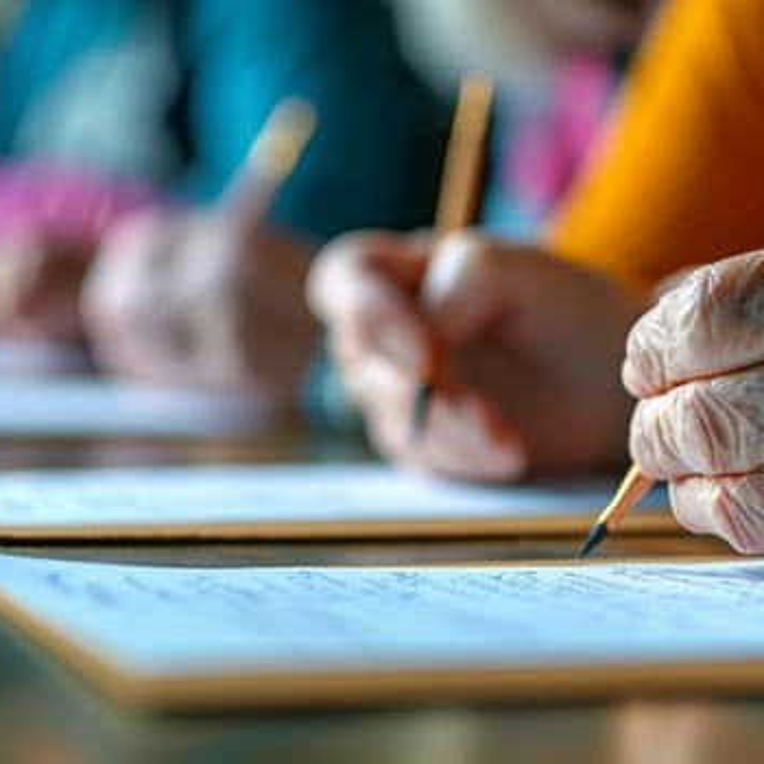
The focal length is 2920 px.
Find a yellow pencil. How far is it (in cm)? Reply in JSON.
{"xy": [455, 206], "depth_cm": 110.3}
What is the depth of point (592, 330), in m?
1.032
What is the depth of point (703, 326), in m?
0.753
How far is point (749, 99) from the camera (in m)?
1.116
